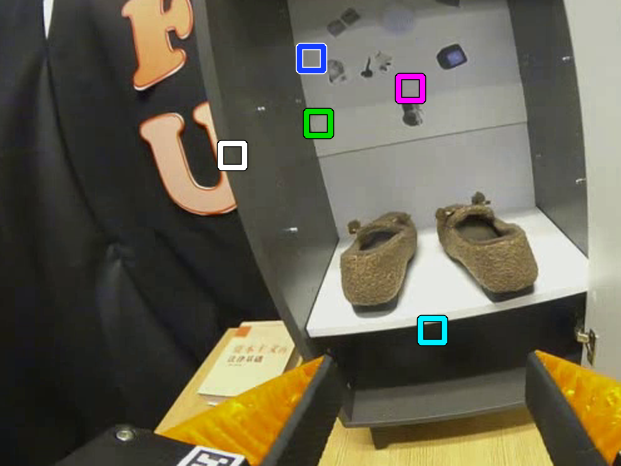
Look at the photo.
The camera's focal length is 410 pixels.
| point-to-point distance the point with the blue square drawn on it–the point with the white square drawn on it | 31.8 cm |
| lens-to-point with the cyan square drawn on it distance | 64.7 cm |
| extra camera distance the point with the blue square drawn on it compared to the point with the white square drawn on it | 21.0 cm |
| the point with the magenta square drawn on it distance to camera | 58.2 cm |
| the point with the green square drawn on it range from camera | 63.3 cm |
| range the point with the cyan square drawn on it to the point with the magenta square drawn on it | 45.3 cm |
